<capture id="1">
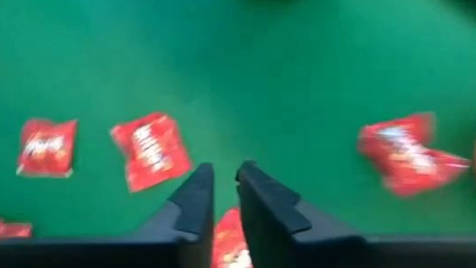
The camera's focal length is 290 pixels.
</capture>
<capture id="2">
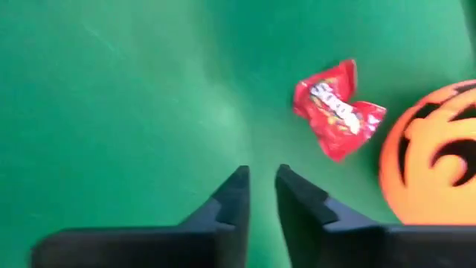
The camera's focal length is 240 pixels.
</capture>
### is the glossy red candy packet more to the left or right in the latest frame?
right

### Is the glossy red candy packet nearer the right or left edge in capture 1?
left

